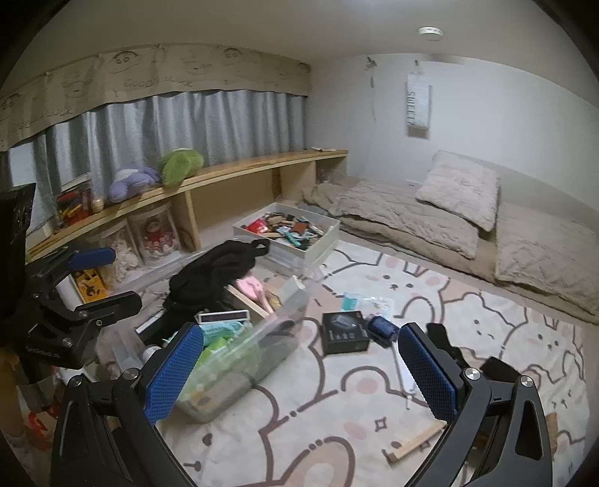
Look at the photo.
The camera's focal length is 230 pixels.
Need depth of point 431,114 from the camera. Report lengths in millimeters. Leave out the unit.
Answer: 894
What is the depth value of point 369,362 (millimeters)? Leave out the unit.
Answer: 465
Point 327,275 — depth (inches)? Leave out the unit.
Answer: 30.1
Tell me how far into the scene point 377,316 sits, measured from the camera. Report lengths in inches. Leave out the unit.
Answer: 21.1
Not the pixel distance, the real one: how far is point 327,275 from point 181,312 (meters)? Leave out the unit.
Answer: 0.495
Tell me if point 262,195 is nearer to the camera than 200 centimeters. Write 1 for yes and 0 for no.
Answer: 1
